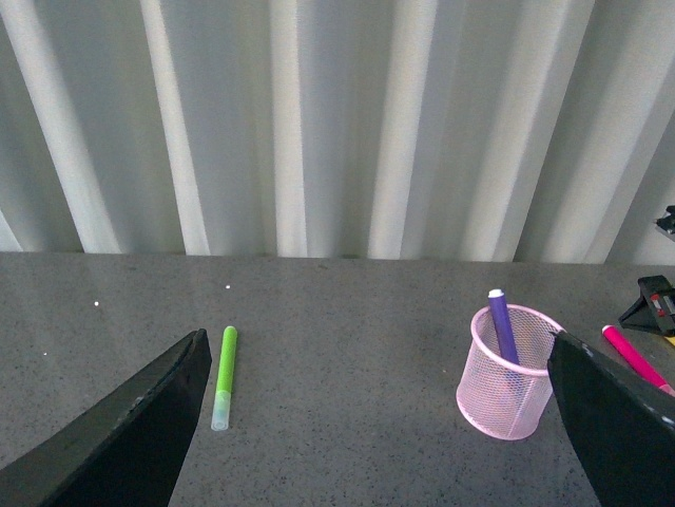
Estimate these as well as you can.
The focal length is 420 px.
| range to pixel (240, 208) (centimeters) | 66 |
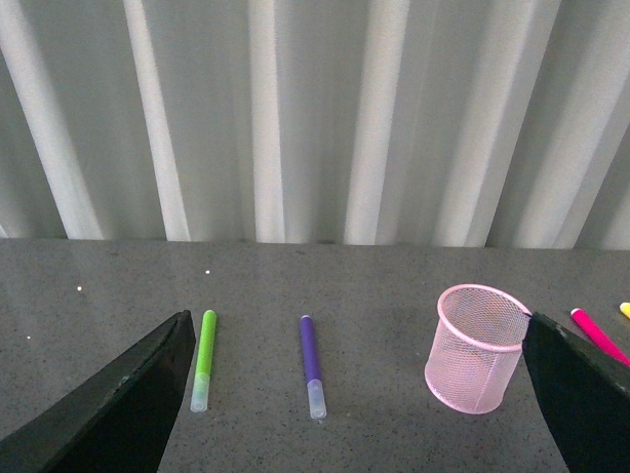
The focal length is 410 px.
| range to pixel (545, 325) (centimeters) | 9 |
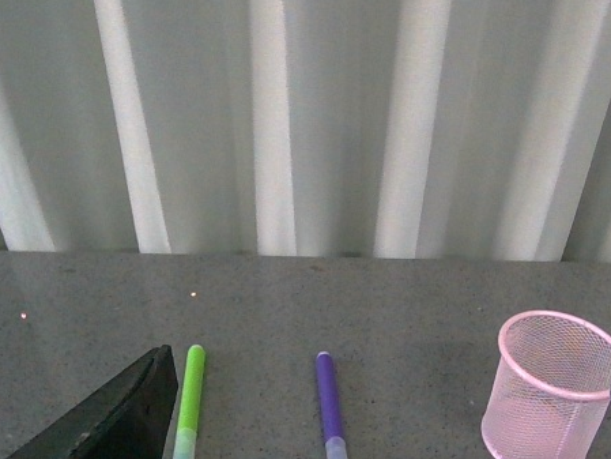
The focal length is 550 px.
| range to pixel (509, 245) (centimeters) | 68 |
